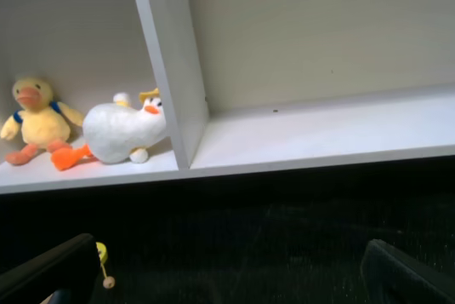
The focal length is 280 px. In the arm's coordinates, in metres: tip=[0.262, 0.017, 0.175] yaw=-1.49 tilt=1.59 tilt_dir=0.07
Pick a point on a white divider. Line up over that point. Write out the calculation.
White divider: at (165, 14)
Where the gripper would land: below the picture
Error right in the picture ≈ -0.058 m
Error up in the picture ≈ 0.247 m
Picture right, in the arm's axes = (cos(yaw), sin(yaw)) = (cos(-1.49), sin(-1.49)) = (0.081, -0.997)
Picture up, in the arm's axes = (-sin(yaw), cos(yaw)) = (0.997, 0.081)
Move = error right × picture right + error up × picture up = -0.058 × (0.081, -0.997) + 0.247 × (0.997, 0.081) = (0.242, 0.078) m
Goal = tip + move = (0.262, 0.017) + (0.242, 0.078) = (0.504, 0.095) m
Distance to move = √(0.242² + 0.078²) = 0.254 m
Already lined up (within 0.02 m)? 0.254 ≥ 0.02, so no
